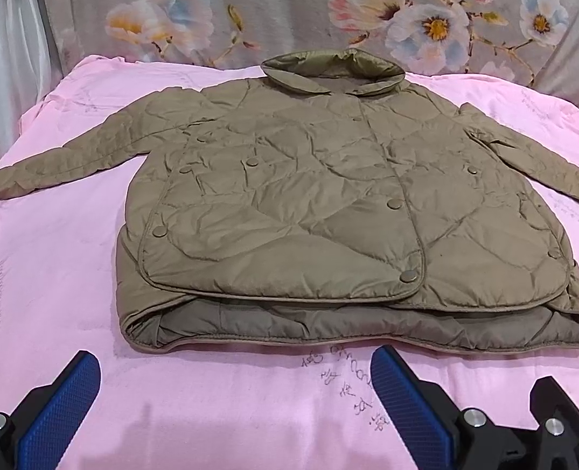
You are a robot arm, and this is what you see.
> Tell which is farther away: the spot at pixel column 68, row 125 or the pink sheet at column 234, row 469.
spot at pixel column 68, row 125
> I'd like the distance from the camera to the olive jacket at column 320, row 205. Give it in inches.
11.9
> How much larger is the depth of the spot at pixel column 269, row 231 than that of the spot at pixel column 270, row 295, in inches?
2.2
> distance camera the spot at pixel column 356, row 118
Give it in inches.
19.4
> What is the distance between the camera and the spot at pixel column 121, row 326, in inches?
8.1
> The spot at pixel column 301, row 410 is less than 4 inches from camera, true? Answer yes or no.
no
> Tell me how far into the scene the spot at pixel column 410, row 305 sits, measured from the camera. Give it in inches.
8.3
